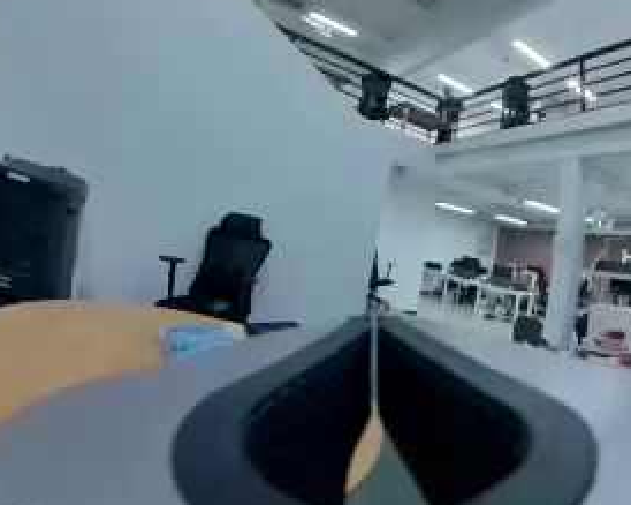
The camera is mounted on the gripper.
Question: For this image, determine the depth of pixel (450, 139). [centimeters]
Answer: 511.4

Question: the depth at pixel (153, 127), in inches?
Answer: 93.6

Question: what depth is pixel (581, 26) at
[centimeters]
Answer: 400.8

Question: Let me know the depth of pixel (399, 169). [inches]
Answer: 219.3

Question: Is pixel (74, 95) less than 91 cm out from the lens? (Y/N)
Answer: N

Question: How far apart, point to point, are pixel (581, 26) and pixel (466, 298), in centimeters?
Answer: 594.9

